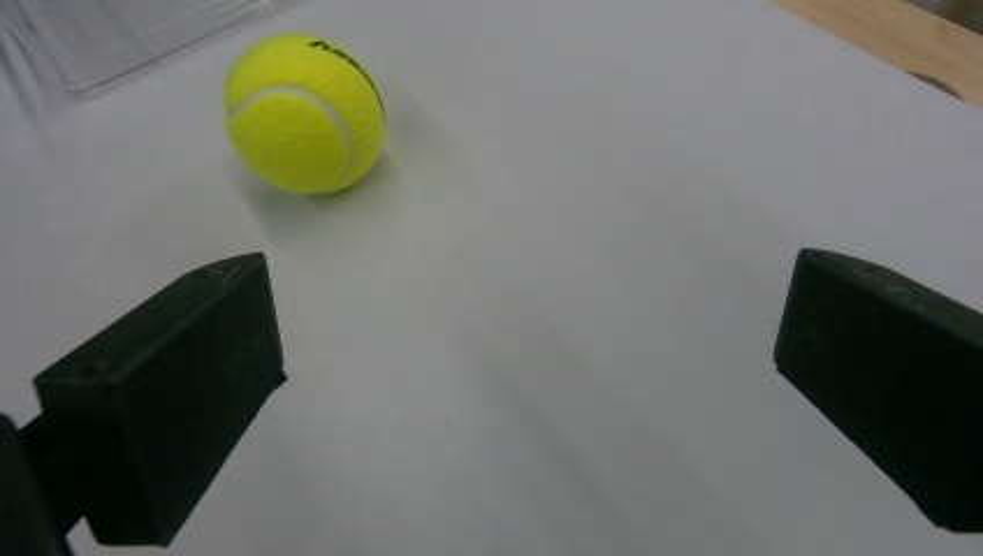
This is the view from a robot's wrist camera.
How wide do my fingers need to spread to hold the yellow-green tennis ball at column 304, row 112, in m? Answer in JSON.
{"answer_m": 0.060}
